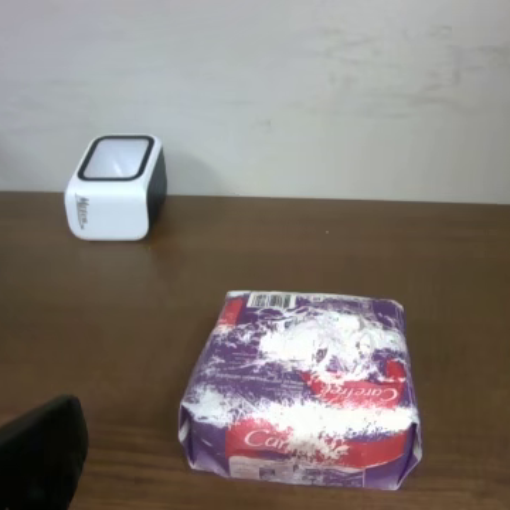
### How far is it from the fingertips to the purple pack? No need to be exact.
15 centimetres.

